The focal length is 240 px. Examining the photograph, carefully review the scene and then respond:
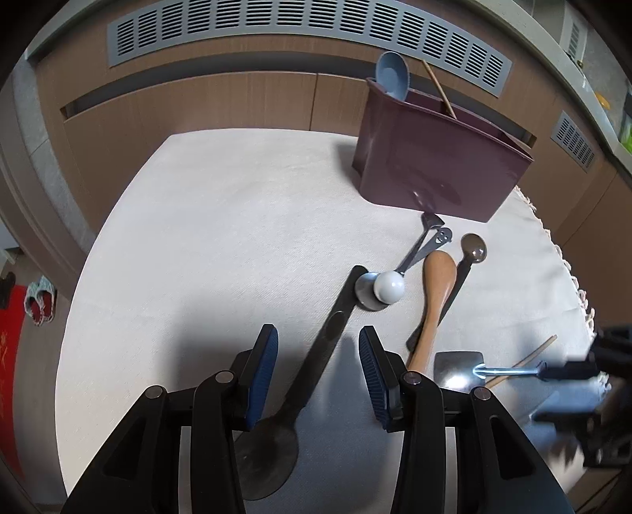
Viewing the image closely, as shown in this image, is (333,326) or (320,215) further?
(320,215)

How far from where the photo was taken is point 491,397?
0.058m

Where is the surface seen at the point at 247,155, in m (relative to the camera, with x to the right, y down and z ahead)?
(-0.079, -0.126, 0.246)

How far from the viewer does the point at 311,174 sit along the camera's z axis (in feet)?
0.776

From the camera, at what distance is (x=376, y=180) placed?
204 millimetres

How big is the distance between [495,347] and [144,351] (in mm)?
254

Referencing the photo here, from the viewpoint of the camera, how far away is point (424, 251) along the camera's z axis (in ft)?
0.638

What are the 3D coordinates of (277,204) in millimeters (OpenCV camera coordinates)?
(-34, -54, 204)

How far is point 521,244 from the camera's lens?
23.4 cm

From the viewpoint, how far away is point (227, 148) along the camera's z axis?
251 mm

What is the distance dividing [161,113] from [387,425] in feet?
1.333

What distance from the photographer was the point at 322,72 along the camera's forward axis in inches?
9.52

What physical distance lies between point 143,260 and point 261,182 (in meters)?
0.130

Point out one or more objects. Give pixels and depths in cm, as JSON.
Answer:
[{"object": "white-knobbed spoon", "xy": [389, 287], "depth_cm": 14.8}, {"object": "wooden spoon", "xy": [435, 285], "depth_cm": 16.6}, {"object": "round table", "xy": [205, 237], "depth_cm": 17.2}, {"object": "brown spoon", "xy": [474, 247], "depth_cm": 20.8}, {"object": "holder", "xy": [435, 166], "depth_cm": 18.5}, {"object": "long dark ladle", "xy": [328, 340], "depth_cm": 14.1}]

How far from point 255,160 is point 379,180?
5.28 inches

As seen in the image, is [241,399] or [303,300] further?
[303,300]

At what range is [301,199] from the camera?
0.695ft

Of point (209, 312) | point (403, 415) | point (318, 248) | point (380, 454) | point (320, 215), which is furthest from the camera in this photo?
point (320, 215)
